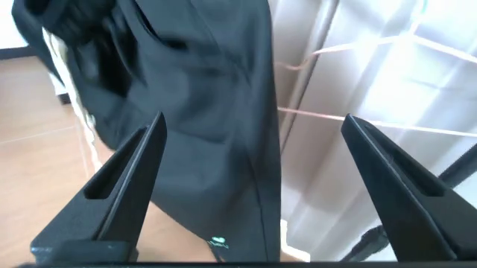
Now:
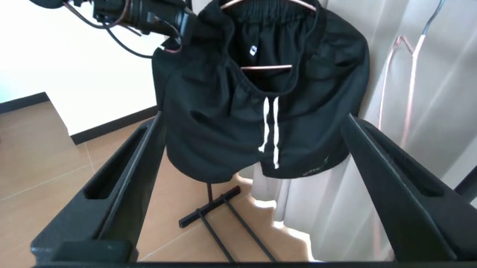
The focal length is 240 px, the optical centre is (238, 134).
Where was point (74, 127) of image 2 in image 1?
[63, 87]
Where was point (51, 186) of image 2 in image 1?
[31, 143]
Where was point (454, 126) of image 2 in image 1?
[442, 130]
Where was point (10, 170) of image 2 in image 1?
out of view
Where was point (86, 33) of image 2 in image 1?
out of view
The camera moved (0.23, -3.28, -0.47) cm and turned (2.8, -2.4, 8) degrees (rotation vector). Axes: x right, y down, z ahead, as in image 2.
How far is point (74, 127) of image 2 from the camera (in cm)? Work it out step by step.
In image 1: (63, 87)
Lens distortion: small
With the camera's turn undone = (63, 87) rotated by (-2.8, 2.4, -8) degrees = (75, 123)
Parallax in y = 123 - 127 = -4 px, too small to triangulate
Depth by eye ≈ 168.1 cm
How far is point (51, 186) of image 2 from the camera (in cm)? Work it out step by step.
In image 1: (31, 143)
Lens distortion: too large to triangulate
Depth by eye ≈ 140.7 cm
